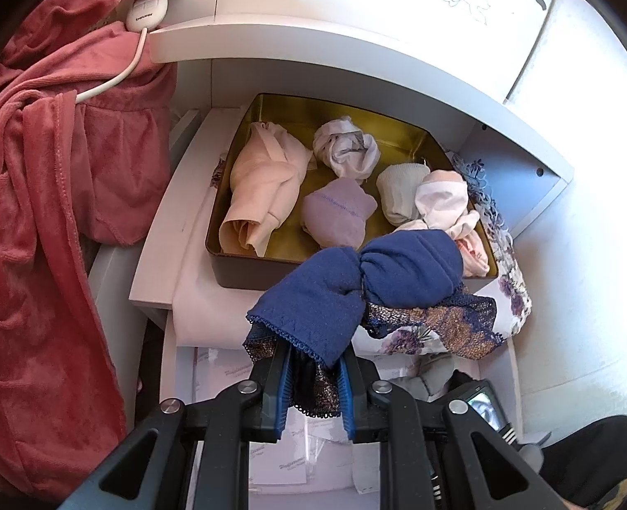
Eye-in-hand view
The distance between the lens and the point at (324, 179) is 318 millimetres.
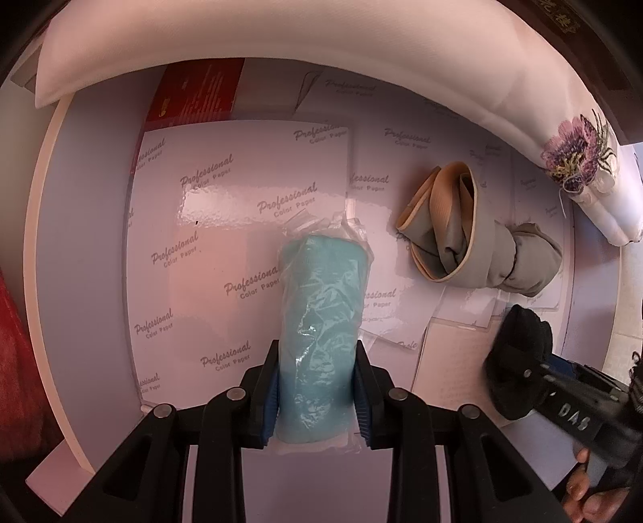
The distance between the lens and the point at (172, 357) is 123 millimetres.
